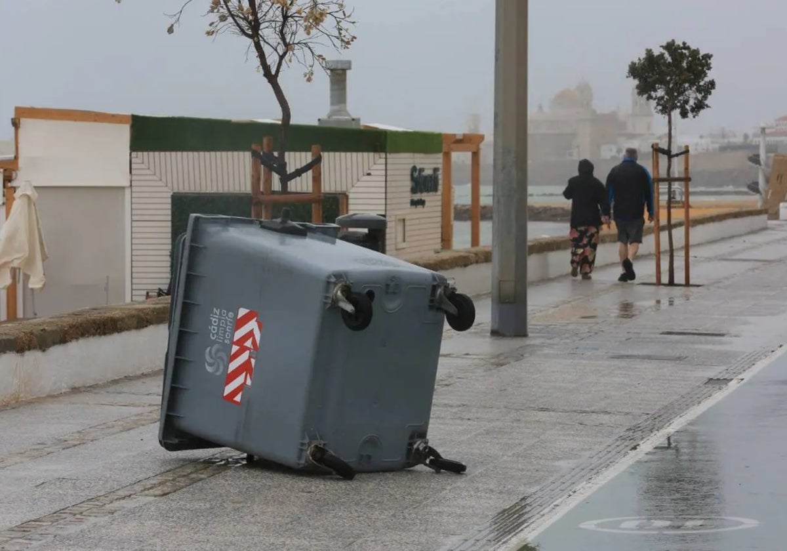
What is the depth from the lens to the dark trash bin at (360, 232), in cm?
1300.0
